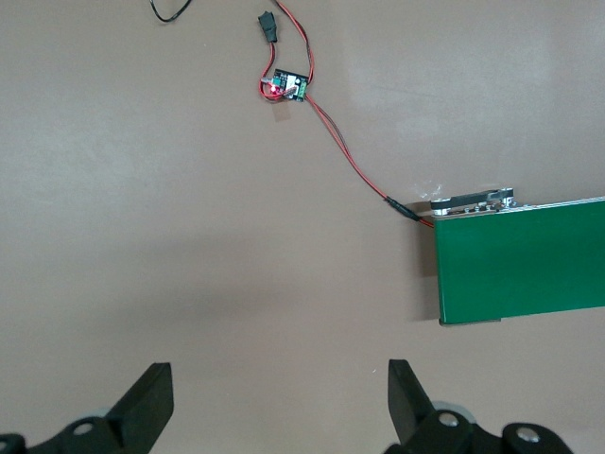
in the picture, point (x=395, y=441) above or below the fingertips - below
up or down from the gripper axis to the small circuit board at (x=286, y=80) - up
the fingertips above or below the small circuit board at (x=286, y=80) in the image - below
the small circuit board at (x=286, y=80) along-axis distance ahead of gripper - 37.6 centimetres
